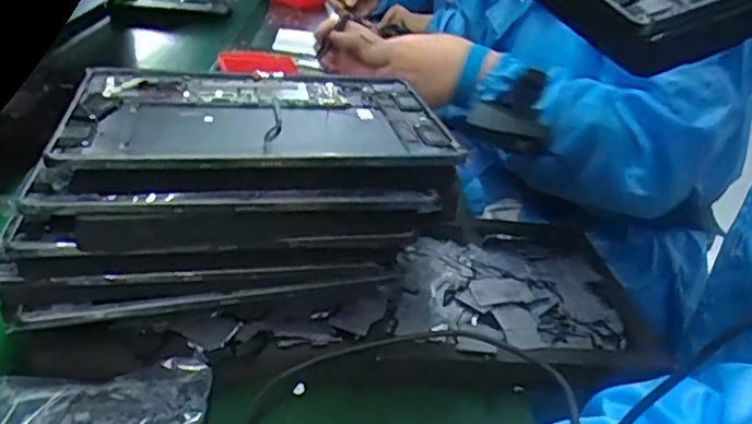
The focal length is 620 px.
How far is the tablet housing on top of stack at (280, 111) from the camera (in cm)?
44.4
